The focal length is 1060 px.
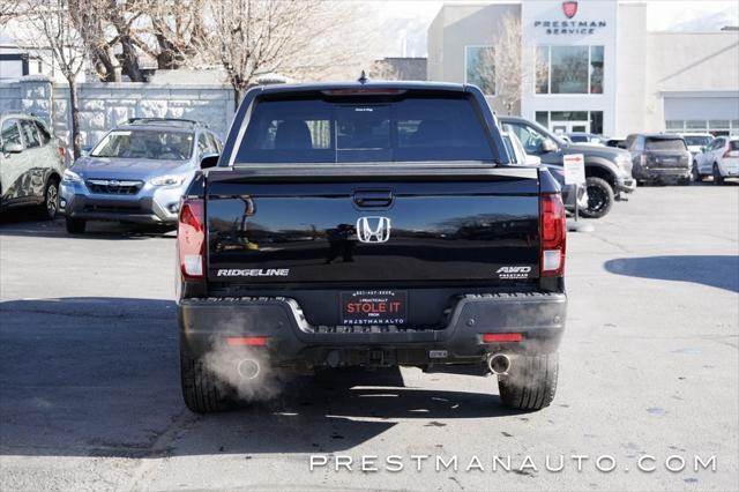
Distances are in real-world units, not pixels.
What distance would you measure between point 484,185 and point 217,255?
4.60 feet

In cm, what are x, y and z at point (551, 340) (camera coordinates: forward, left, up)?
(546, -93, -48)

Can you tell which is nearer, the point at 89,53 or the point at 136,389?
the point at 136,389

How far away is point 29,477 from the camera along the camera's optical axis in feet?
17.0

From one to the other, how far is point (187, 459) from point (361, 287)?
4.17ft

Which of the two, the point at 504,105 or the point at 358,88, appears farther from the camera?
the point at 504,105

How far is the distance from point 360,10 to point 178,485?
87.5 feet

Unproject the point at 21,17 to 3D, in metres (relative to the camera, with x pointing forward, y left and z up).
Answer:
(19.64, 6.43, 4.21)

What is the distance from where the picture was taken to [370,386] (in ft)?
23.5

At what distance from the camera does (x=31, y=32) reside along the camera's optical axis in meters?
20.9

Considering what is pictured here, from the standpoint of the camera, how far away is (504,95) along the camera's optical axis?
202 feet

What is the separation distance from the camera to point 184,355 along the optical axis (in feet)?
19.0

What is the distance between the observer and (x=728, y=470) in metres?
5.45

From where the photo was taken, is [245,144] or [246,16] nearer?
[245,144]

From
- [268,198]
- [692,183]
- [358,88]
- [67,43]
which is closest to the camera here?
[268,198]

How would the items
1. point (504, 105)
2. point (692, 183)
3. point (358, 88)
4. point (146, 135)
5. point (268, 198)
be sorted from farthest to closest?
point (504, 105), point (692, 183), point (146, 135), point (358, 88), point (268, 198)

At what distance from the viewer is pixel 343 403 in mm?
6668

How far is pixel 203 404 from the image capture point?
614 cm

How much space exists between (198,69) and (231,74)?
2.97 metres

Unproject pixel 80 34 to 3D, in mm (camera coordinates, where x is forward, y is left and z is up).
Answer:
(19891, 5411, 3964)

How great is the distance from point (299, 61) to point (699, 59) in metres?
47.2

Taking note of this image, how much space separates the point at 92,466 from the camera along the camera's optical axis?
17.6 feet

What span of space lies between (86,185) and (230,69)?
313 inches
